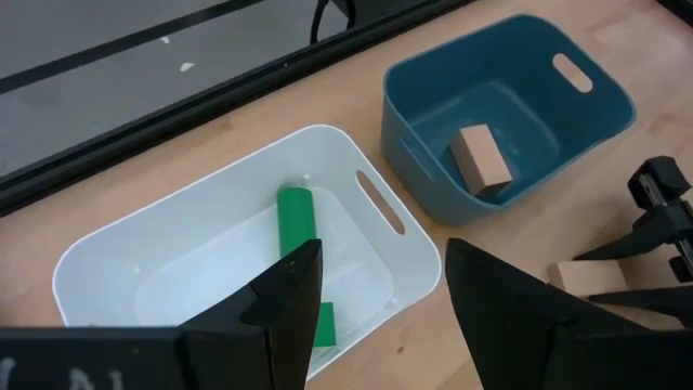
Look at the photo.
Query: Which way must you shift to be aligned with the teal bin located at x=487, y=80: left or right?
Result: The teal bin located at x=487, y=80? right.
Query: Which direction, left or right, aligns the end effector with the white bin located at x=162, y=263?
Result: Left, that's it.
Query: Please identify which of the green cylinder located at x=295, y=196 and the green block located at x=326, y=334 is closest to the gripper fingertips.
Result: The closer one is the green block.
Query: How far does the hand need to go straight ahead to be even with the white bin located at x=162, y=263? (Unit: cm)
Result: 14.0 cm from the fingertips.
Query: How far ahead of your fingertips is the teal bin located at x=487, y=80, counting only the way the gripper faces? (Unit: cm)
Result: That'd be 31.5 cm.
Query: Determine, in the wrist camera frame, whether the TCP must shift up or down to point straight at the teal bin located at x=487, y=80.
Result: Up, in the image.
